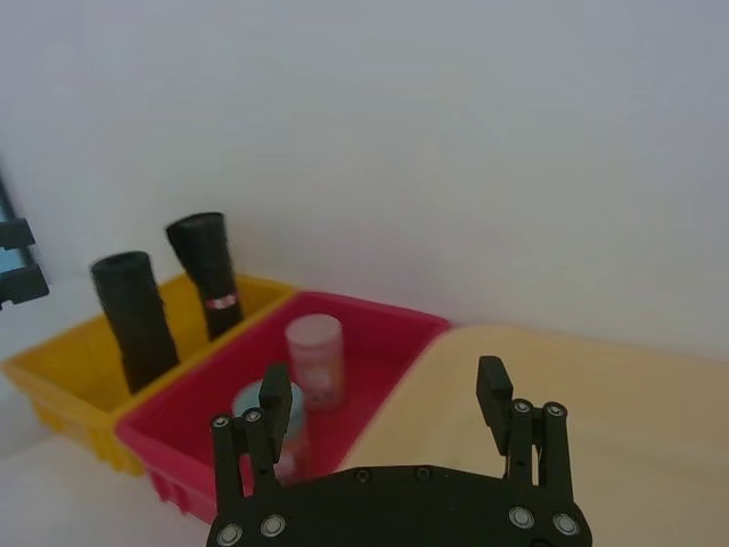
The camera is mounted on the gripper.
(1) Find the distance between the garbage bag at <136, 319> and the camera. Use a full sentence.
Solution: The camera sees the garbage bag at <136, 319> at a depth of 15.0 inches.
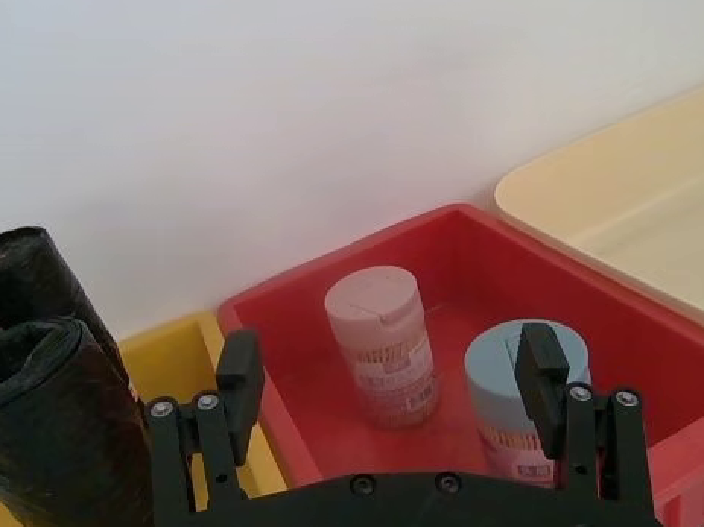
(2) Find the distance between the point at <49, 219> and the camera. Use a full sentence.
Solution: The camera sees the point at <49, 219> at a depth of 13.2 inches.
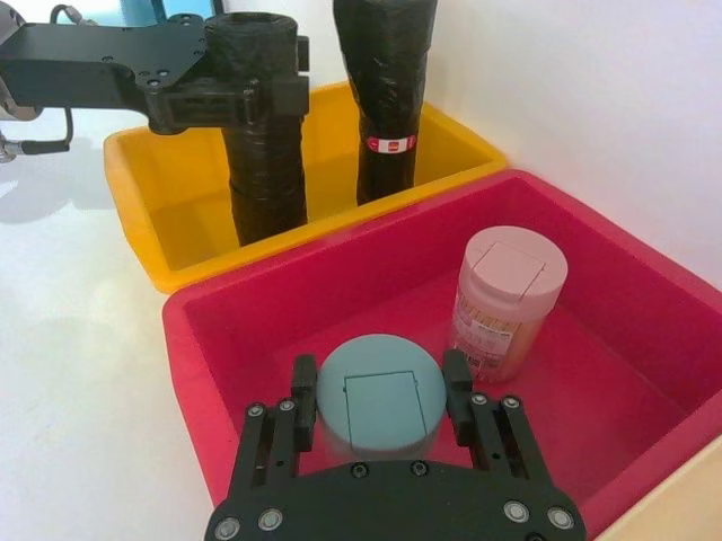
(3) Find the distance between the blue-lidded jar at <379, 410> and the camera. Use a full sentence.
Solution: The camera sees the blue-lidded jar at <379, 410> at a depth of 5.7 inches.
